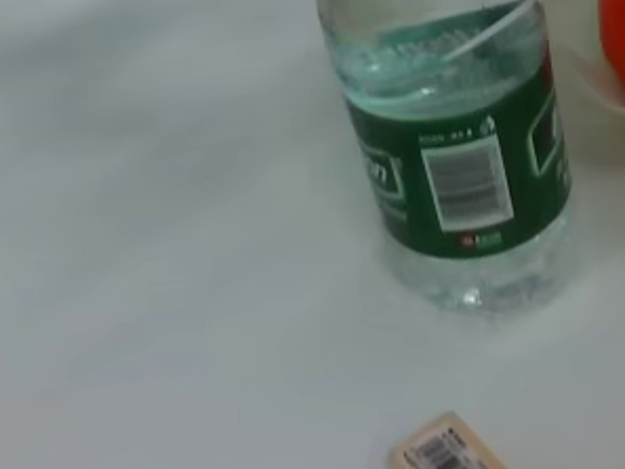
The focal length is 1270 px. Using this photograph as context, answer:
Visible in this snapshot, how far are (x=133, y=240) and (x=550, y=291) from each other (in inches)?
5.94

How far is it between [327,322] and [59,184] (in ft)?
0.47

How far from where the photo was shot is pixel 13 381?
0.42 metres

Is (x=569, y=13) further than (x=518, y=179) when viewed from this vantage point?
Yes

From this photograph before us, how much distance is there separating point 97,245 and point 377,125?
149 mm

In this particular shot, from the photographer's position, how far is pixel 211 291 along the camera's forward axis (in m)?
0.42

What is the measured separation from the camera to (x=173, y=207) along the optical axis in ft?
1.51

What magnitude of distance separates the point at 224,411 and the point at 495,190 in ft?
0.34

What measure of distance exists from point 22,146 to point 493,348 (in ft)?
0.76

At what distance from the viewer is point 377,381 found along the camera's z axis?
1.233ft

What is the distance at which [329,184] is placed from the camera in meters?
0.45

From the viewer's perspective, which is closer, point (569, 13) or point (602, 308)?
point (602, 308)

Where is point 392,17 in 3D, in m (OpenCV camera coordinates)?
(0.020, -0.055, 0.320)

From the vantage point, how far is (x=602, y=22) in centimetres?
42.5

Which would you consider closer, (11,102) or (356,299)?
(356,299)

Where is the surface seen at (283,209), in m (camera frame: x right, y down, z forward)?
(-0.010, -0.009, 0.443)

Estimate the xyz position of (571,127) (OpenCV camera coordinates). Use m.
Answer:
(0.088, -0.037, 0.433)

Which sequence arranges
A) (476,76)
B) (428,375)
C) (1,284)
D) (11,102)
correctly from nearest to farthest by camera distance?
(476,76) → (428,375) → (1,284) → (11,102)

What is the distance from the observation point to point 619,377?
1.162 feet

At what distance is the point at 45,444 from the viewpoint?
39.2 centimetres

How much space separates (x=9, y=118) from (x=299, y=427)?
0.23m

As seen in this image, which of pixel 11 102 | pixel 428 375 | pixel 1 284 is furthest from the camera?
pixel 11 102

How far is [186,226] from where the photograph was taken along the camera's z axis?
0.45 metres
